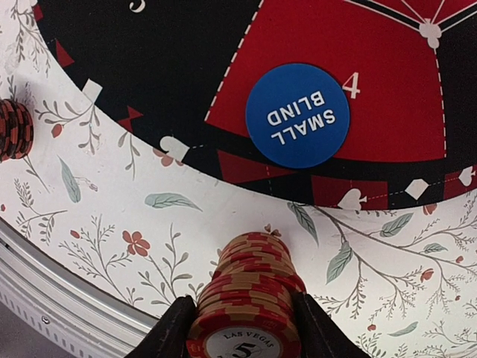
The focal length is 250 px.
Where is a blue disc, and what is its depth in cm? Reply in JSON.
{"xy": [297, 113], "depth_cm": 11.1}
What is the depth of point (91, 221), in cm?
14.1
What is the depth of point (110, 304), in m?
0.160
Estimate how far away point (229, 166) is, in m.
0.123
